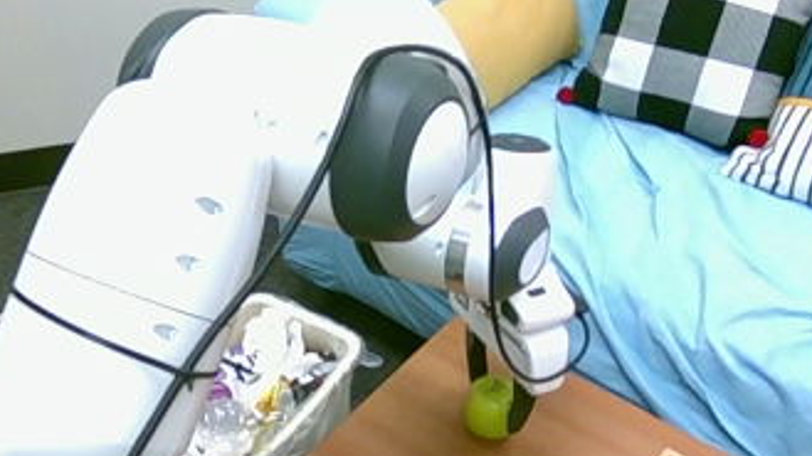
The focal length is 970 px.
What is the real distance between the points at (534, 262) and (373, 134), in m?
0.45
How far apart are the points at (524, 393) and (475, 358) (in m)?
0.11
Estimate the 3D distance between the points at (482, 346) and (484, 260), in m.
0.27
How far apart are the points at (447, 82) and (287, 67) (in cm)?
8.7
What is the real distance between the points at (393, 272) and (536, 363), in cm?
18.2
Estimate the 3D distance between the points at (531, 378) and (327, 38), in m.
0.55
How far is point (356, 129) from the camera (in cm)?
50.5
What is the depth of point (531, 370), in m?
1.01
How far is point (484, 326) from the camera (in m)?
1.10
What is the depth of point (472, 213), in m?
0.90
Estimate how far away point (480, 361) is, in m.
1.17
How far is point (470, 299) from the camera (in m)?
1.12
